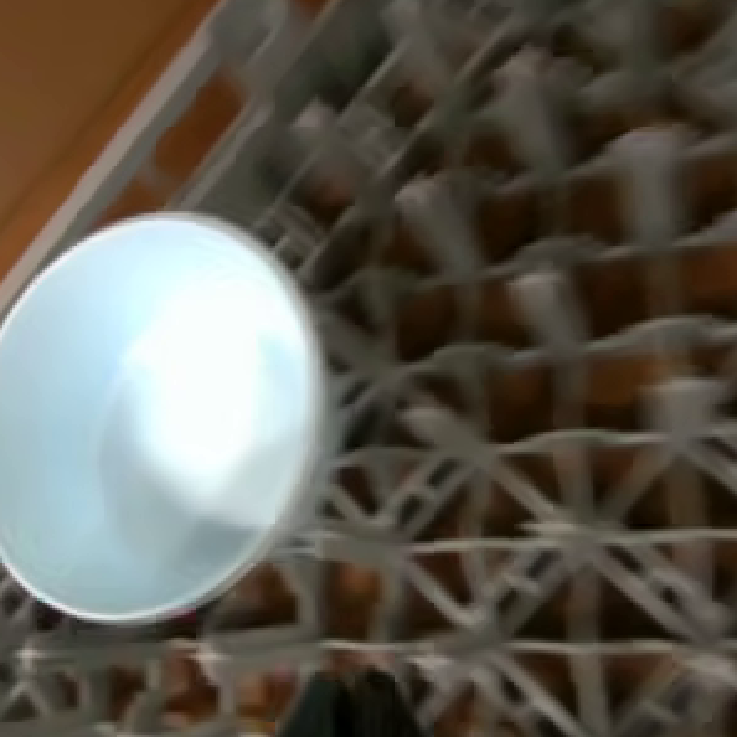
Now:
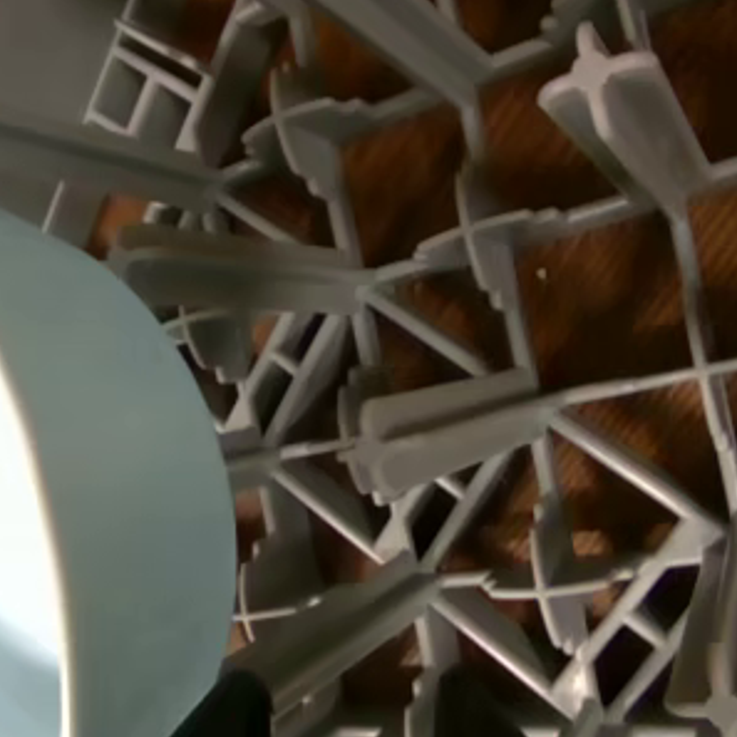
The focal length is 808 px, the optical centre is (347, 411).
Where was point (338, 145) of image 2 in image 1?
[392, 292]
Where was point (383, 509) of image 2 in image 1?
[378, 504]
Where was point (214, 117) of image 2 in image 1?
[321, 266]
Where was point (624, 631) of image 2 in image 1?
[511, 583]
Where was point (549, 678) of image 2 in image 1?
[464, 610]
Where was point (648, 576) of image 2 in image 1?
[529, 549]
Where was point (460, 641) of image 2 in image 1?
[412, 589]
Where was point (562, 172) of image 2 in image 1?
[513, 330]
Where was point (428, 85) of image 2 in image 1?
[452, 271]
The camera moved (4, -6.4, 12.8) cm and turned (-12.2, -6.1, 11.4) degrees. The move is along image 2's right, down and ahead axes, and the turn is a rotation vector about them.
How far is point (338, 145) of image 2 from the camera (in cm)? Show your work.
Same point in image 1: (392, 292)
Lens distortion: small
With the camera's turn undone = (392, 292) rotated by (12.2, 6.1, -11.4) degrees = (440, 90)
Shift in x = 440 − 338 = 102 px
Pixels from centre = 440 − 347 = 93 px
Depth = (focal length × move right − pixels from centre × move ahead) / shift = (808 × 4 − 93 × 12.8) / 102 = (3232 − 1190.4) / 102 = 2041.6 / 102 = 20.0 cm
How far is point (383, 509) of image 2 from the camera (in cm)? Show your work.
Same point in image 1: (378, 504)
Lens distortion: small
With the camera's turn undone = (378, 504) rotated by (12.2, 6.1, -11.4) degrees = (465, 316)
Shift in y = 316 − 509 = -193 px
Pixels from centre = 316 − 411 = -95 px
Depth = (focal length × move down − pixels from centre × move ahead) / shift = (808 × (-6.4) − (-95) × 12.8) / (-193) = (-5171.2 − (-1216)) / (-193) = -3955.2 / (-193) = 20.5 cm
